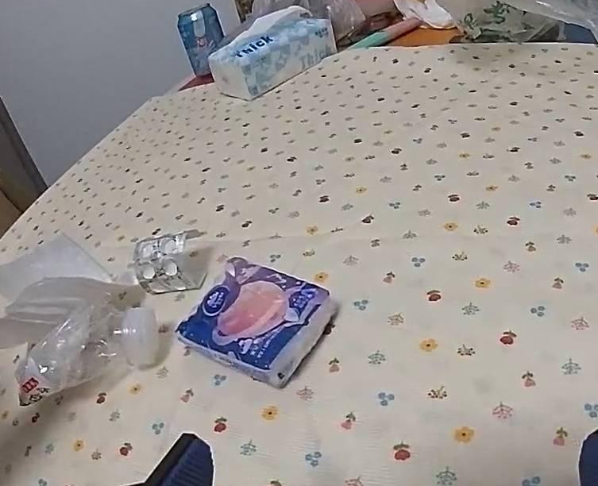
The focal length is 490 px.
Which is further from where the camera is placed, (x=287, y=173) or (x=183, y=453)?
(x=287, y=173)

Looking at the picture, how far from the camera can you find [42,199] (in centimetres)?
55.0

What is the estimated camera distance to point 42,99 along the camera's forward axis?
1.49 metres

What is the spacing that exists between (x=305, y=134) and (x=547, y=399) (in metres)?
0.32

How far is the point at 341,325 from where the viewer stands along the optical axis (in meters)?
0.24

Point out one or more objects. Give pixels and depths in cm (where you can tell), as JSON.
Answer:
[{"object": "crumpled white tissue", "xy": [53, 278], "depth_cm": 25.9}, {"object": "can", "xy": [200, 32], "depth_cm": 70.1}, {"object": "tissue box", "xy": [275, 52], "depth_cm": 55.1}, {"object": "clear blister pack", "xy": [168, 266]}, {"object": "blue pocket-tissue pack", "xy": [256, 325], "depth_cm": 23.6}, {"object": "crushed clear plastic bottle", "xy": [85, 349]}]

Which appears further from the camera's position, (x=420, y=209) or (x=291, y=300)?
(x=420, y=209)

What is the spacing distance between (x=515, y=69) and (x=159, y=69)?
1.06m

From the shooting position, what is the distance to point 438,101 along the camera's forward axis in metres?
0.42

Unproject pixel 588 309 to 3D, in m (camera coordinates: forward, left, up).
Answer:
(0.200, -0.136, -0.029)

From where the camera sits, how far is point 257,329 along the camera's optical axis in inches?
9.19

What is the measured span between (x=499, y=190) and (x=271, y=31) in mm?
384

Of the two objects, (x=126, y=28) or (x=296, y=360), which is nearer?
(x=296, y=360)

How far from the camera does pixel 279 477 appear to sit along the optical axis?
187 millimetres

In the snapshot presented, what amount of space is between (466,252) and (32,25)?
5.274 ft

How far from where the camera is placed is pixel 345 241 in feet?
0.96

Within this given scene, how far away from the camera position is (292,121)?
47.2cm

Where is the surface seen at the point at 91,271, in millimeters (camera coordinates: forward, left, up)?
(283, 129, -15)
